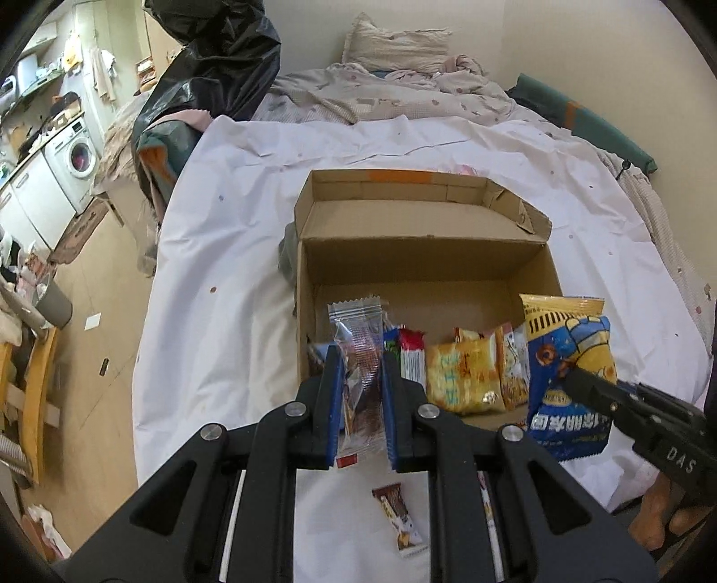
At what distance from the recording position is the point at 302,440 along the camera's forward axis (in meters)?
0.070

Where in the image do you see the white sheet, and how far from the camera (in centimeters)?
(223, 268), 38.2 centimeters

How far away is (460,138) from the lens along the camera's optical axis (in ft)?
2.228

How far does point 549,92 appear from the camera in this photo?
0.860 meters

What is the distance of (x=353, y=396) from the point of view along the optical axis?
0.377 ft

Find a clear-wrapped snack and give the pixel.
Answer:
(358, 354)

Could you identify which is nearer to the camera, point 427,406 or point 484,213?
point 427,406

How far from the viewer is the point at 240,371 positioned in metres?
0.307

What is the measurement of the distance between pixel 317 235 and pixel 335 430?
0.674 feet

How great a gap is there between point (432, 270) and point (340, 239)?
0.426 ft

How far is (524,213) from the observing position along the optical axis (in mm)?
316

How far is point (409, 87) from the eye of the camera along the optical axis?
85.1 centimetres

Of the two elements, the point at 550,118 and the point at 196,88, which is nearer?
the point at 196,88

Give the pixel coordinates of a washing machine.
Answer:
[75,157]

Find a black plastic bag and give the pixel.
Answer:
(215, 58)

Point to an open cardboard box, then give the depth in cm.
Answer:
(421, 263), 30.5 cm

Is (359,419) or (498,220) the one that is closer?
(359,419)

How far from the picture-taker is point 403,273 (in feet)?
1.079

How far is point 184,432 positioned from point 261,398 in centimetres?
11.8

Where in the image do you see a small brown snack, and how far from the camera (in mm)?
(397,520), 202 mm

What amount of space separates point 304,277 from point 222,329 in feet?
0.530

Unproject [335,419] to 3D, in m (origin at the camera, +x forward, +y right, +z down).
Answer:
(0.079, -0.008, 0.041)

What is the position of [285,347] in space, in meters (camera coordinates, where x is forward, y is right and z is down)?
(0.328, -0.093, 0.074)
